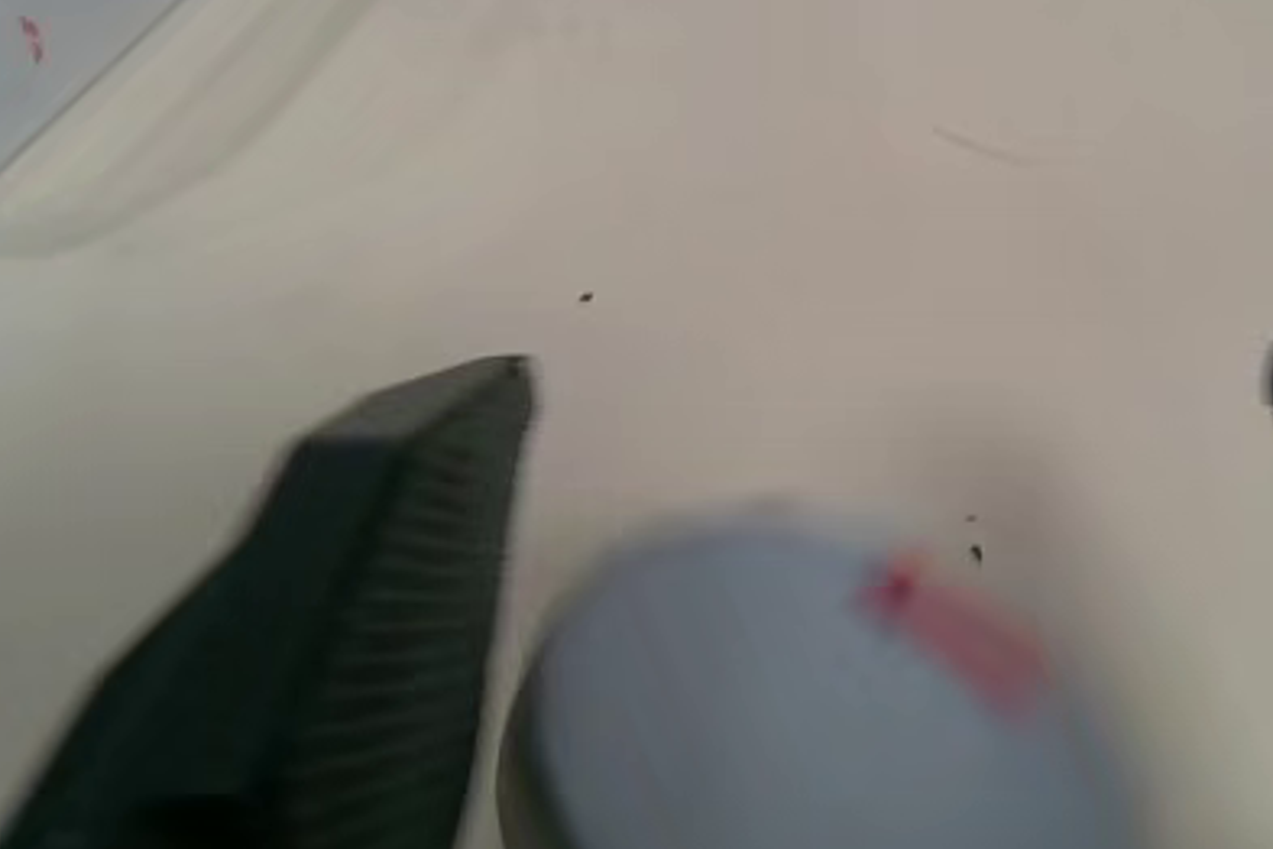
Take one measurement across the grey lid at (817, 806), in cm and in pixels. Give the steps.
Physical size ≈ 4.6 cm
Edges: (500, 806), (1135, 806)
Size in pixels = 1135 - 500 = 635 px
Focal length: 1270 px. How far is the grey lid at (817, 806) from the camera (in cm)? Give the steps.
Depth = focal length × physical size / size in pixels = 1270 × 4.6 / 635 = 9.2 cm
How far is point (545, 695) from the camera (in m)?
0.09
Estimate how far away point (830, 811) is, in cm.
8.6
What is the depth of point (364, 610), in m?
0.07
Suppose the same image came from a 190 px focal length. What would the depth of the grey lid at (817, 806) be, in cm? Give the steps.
Depth = focal length × physical size / size in pixels = 190 × 4.6 / 635 = 1.4 cm
